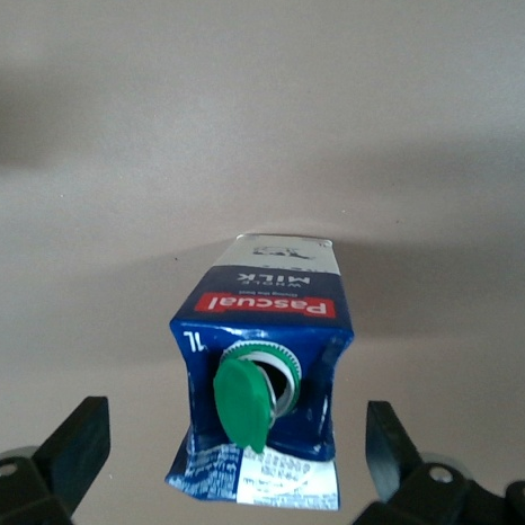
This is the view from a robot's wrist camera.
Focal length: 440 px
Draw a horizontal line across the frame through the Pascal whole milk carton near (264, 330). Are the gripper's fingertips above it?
No.
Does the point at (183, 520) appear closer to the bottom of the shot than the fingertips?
Yes.
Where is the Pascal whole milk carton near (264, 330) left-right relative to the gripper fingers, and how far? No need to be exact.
About 1 cm right.
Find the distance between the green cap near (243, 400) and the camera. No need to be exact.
The camera is 15 cm from the green cap near (243, 400).
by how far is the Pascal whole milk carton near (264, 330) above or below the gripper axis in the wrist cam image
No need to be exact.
Jog 4 cm up.
